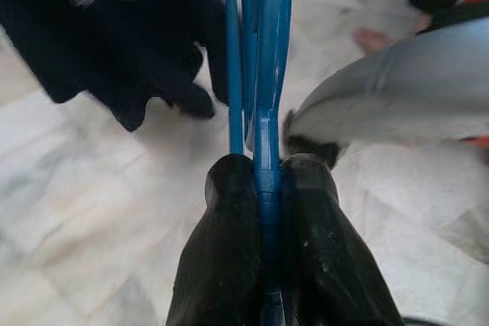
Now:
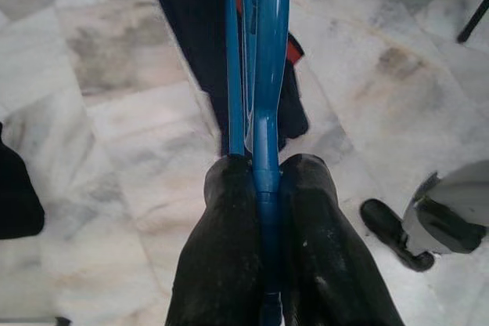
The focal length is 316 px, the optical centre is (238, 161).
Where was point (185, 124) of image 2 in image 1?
[55, 135]
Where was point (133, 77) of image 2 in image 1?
out of view
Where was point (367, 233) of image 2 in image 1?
hidden
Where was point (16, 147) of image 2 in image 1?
out of view
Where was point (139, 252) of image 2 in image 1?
[46, 286]
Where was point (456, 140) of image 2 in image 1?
[314, 81]
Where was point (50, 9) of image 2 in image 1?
out of view
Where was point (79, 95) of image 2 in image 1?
out of view
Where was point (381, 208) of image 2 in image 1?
hidden
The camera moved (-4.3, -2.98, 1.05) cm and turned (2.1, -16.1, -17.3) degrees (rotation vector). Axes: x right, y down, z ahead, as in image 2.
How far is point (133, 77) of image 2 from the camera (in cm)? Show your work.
Same point in image 1: out of view, so can't triangulate
Depth by eye ≈ 89.3 cm
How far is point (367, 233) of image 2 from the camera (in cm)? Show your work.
Same point in image 1: hidden, so can't triangulate
Depth by eye ≈ 70.7 cm
